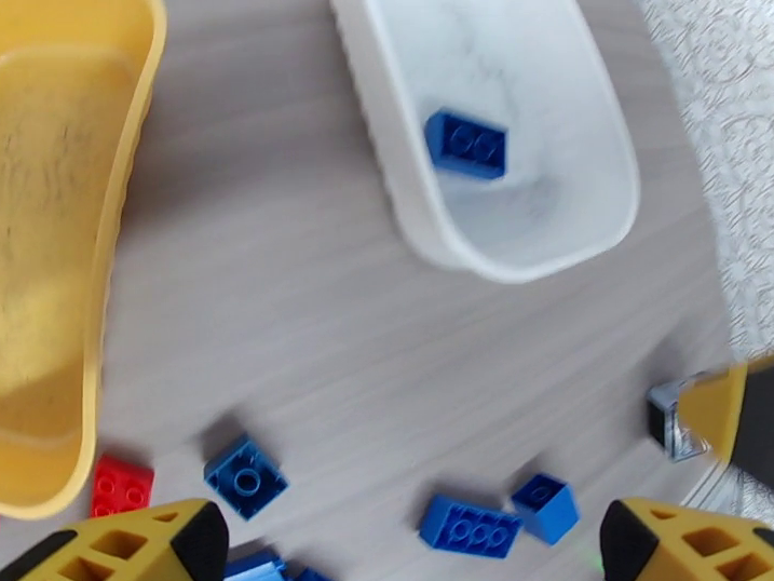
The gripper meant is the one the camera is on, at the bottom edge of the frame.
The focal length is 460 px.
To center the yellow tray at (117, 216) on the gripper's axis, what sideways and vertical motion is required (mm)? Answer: left: 112 mm, then up: 52 mm
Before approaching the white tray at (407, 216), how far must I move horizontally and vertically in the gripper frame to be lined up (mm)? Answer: right: 2 mm, then up: 23 mm
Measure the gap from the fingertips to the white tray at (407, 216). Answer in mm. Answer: about 176 mm
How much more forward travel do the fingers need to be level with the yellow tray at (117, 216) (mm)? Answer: about 90 mm
